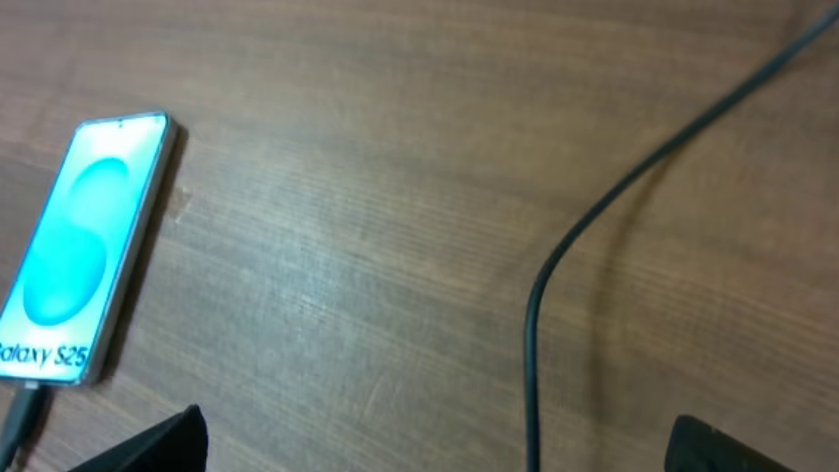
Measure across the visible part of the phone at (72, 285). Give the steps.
Physical span ≈ 14.3 cm
Edge pixels: (34, 380), (142, 113)
Apparent span = √((142 - 34)² + (380 - 113)²) = 288 px
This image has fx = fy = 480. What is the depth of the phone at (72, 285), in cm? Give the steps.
Distance from the camera = focal length × physical span / apparent span = 480 × 14.3 / 288 = 23.8 cm
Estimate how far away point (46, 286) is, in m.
0.23
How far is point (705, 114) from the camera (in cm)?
19.3
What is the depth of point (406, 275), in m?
0.20
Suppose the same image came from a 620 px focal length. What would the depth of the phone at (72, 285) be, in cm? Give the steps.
Distance from the camera = focal length × physical span / apparent span = 620 × 14.3 / 288 = 30.8 cm
